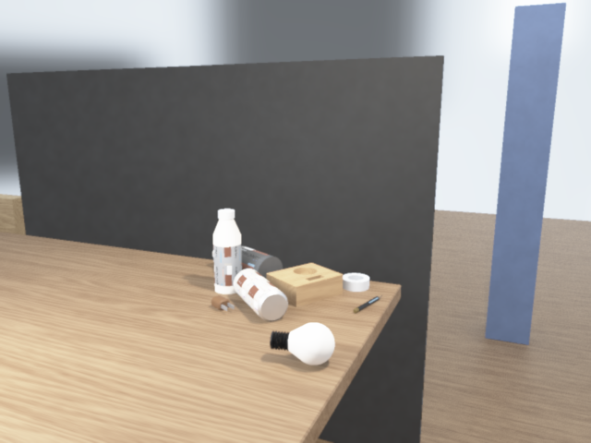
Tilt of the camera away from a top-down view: 78°
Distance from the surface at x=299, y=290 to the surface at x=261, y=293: 90 millimeters
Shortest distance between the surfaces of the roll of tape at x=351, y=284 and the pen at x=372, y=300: 45 millimeters
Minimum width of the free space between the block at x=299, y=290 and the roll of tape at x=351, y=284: 19 millimeters
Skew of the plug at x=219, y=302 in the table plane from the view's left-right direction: 50°
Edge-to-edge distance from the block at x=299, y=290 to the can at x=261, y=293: 13 millimeters
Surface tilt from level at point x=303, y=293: 90°
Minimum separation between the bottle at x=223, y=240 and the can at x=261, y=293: 20 millimeters
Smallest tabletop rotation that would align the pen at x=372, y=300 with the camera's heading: 38°
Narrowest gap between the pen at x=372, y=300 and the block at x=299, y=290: 64 millimeters
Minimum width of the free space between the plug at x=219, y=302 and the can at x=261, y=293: 22 millimeters
